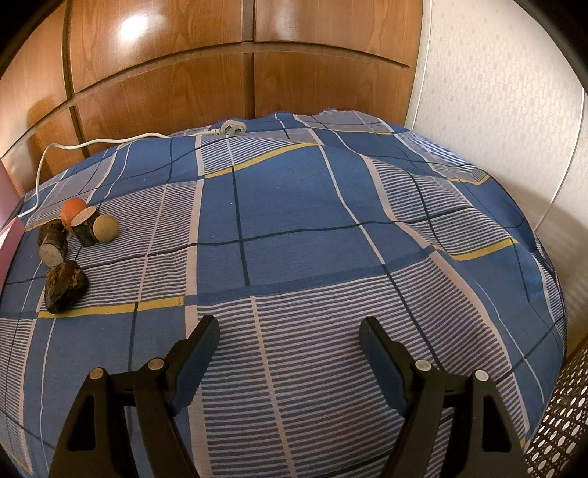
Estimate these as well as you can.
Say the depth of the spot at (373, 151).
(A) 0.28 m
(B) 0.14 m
A
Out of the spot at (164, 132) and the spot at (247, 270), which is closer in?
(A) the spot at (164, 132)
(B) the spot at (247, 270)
B
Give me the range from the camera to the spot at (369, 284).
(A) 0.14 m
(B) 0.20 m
A
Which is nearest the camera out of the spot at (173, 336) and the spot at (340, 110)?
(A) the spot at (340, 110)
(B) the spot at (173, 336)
B
